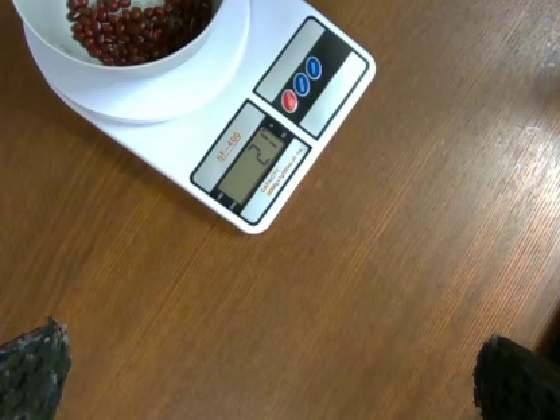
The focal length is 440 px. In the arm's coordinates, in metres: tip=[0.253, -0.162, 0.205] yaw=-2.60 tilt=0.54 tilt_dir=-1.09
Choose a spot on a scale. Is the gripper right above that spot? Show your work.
Scale: at (232, 137)
Where the gripper would land: (265, 274)
Error right in the picture ~ -0.024 m
Error up in the picture ~ 0.092 m
Picture right, in the arm's axes = (cos(yaw), sin(yaw)) = (cos(-2.60), sin(-2.60)) = (-0.857, -0.516)
Picture up, in the arm's axes = (-sin(yaw), cos(yaw)) = (0.516, -0.857)
Move = error right * picture right + error up * picture up = -0.024 * (-0.857, -0.516) + 0.092 * (0.516, -0.857) = (0.068, -0.066) m
New position = tip + move = (0.253, -0.162) + (0.068, -0.066) = (0.321, -0.228) m
Length of the move = sqrt(0.068**2 + (-0.066)**2) = 0.095 m
Lined up (within 0.02 m)? 0.095 >= 0.02, so no
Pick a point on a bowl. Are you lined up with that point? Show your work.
Bowl: at (43, 16)
Where the gripper would land: (265, 274)
Error right in the picture ~ -0.128 m
Error up in the picture ~ 0.150 m
Picture right, in the arm's axes = (cos(yaw), sin(yaw)) = (cos(-2.60), sin(-2.60)) = (-0.857, -0.516)
Picture up, in the arm's axes = (-sin(yaw), cos(yaw)) = (0.516, -0.857)
Move = error right * picture right + error up * picture up = -0.128 * (-0.857, -0.516) + 0.150 * (0.516, -0.857) = (0.187, -0.063) m
New position = tip + move = (0.253, -0.162) + (0.187, -0.063) = (0.440, -0.225) m
Length of the move = sqrt(0.187**2 + (-0.063)**2) = 0.197 m
Lined up (within 0.02 m)? 0.197 >= 0.02, so no
